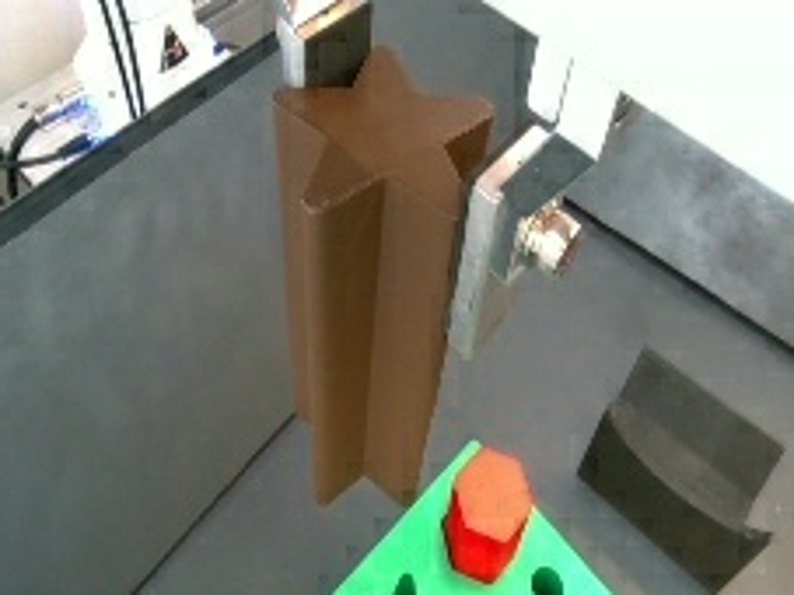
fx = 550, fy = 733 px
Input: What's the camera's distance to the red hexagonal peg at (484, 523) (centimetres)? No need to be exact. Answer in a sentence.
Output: In camera coordinates, the red hexagonal peg at (484, 523) has a depth of 34 cm.
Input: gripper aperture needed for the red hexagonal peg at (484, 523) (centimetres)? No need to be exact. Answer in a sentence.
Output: The physical width of the red hexagonal peg at (484, 523) comes out to 4 cm.
